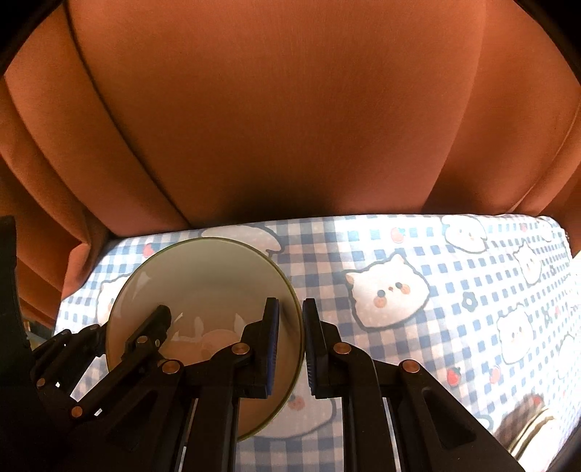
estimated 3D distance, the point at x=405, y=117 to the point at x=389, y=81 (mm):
44
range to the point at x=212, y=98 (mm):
144
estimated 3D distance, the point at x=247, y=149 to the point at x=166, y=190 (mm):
109
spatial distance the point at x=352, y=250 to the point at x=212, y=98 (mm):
222
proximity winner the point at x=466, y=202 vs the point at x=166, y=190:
point at x=166, y=190
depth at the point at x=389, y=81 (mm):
134
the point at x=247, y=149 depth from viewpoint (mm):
196
